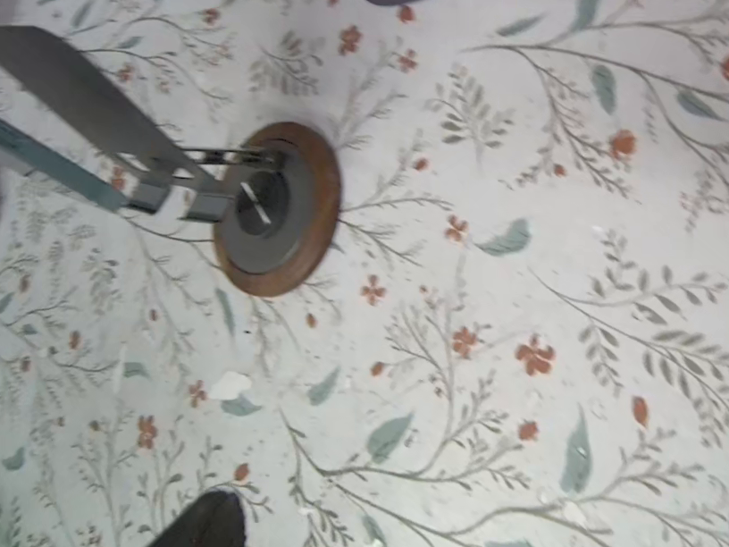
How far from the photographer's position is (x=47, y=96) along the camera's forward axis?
27.9cm

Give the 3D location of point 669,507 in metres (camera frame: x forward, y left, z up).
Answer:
(0.219, -0.116, -0.082)

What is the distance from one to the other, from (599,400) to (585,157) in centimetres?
9.7

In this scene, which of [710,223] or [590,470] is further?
[590,470]

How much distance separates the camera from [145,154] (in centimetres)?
29.4

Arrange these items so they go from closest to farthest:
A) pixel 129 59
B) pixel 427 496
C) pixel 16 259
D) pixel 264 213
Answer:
1. pixel 427 496
2. pixel 264 213
3. pixel 129 59
4. pixel 16 259

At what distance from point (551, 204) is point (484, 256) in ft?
0.13

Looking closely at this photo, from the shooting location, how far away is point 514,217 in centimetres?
27.0

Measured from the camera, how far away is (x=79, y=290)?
0.48 m

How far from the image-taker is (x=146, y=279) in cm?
43.2

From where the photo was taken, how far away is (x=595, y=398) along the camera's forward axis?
0.24 metres

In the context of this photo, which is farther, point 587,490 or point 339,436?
point 339,436

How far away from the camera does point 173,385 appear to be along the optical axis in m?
0.40

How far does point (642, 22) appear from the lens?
0.780ft

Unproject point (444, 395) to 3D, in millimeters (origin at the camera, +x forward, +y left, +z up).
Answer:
(285, -40, -51)

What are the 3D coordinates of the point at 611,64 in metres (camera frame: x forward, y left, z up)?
(0.245, -0.111, 0.087)

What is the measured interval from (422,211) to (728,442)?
0.17 metres

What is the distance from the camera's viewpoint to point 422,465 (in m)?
0.29

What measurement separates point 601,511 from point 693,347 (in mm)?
71

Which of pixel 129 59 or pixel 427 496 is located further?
pixel 129 59

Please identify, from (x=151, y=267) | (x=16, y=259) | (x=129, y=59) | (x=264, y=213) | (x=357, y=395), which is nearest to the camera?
(x=357, y=395)

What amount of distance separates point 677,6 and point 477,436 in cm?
19.8

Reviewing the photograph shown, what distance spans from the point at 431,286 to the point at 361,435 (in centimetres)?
7.7
